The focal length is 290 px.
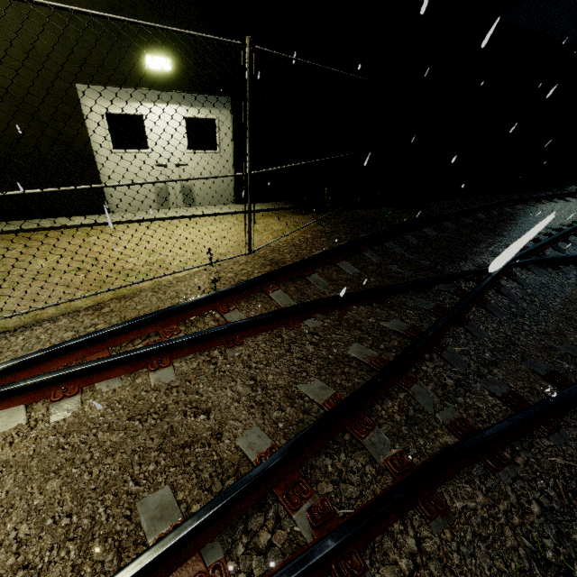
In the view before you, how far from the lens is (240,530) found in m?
1.83

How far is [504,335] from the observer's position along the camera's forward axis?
12.1ft

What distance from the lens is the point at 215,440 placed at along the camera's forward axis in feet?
7.61

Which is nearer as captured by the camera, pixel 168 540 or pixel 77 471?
pixel 168 540

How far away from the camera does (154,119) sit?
6.26m

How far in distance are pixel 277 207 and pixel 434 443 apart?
6.78 metres

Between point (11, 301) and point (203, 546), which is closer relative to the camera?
point (203, 546)

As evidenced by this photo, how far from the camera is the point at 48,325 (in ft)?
11.2

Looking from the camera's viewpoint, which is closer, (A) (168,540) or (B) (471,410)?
(A) (168,540)

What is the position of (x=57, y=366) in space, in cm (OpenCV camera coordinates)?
(-221, 75, 276)

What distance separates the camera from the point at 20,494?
1.93 meters

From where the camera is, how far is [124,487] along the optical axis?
2.00 meters

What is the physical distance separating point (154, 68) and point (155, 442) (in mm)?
6675

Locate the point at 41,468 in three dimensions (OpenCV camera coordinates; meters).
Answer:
(-1.77, 1.29, 2.07)

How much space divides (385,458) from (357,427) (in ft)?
0.95

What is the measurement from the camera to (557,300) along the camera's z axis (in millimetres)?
4562

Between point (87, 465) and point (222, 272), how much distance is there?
301 centimetres

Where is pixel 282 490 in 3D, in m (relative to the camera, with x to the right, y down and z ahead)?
(-0.04, 1.40, 1.99)

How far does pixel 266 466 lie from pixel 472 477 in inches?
63.0

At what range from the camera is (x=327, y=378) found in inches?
114

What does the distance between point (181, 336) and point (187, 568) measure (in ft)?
5.99

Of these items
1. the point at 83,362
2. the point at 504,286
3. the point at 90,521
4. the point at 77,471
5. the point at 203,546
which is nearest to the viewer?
the point at 203,546

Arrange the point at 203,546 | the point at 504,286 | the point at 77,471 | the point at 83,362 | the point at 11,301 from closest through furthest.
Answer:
the point at 203,546
the point at 77,471
the point at 83,362
the point at 11,301
the point at 504,286
